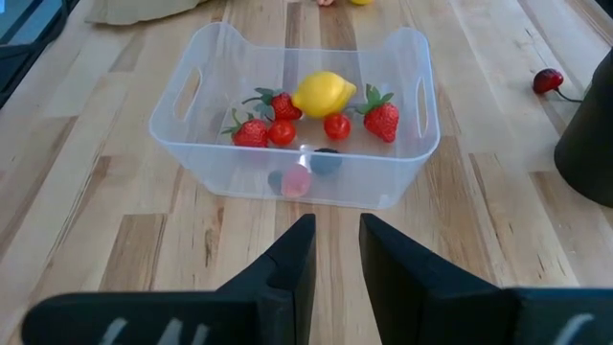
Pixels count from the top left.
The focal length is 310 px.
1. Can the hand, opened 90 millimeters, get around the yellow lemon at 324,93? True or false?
true
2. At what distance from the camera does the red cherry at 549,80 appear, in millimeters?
315
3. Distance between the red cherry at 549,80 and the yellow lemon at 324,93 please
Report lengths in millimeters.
235
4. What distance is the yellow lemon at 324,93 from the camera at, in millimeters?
278
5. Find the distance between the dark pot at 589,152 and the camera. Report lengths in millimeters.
243
